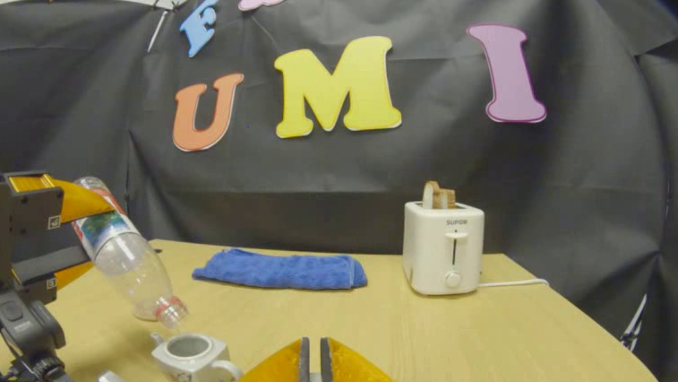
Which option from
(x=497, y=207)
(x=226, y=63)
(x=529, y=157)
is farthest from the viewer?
(x=226, y=63)

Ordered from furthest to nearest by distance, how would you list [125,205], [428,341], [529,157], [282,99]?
[125,205] → [282,99] → [529,157] → [428,341]

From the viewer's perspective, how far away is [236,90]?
0.849m

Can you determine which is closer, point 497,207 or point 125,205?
point 497,207

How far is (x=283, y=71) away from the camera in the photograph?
78.3cm

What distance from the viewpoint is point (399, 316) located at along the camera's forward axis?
0.371m

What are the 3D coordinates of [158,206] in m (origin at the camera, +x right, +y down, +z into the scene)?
(-0.686, 0.055, 0.931)

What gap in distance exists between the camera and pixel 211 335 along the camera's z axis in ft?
1.000

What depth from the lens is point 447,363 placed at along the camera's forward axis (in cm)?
24.3

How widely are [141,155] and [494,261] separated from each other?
1.277 m

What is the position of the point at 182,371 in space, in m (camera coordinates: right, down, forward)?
(-0.125, 0.163, 0.159)

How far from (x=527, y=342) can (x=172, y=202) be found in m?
1.082

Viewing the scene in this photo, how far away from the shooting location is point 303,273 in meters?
0.530

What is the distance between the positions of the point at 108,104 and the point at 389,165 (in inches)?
47.43

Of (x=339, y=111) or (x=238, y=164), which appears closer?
(x=339, y=111)

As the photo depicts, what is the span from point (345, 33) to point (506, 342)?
0.875 meters

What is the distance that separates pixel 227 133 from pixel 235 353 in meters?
0.756

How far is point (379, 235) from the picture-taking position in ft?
2.277

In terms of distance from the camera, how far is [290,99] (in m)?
0.776

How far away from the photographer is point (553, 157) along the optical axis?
513 millimetres

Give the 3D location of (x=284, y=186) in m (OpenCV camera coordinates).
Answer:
(-0.148, -0.013, 0.764)

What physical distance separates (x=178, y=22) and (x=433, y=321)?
1.596 m

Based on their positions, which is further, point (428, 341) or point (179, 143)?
point (179, 143)
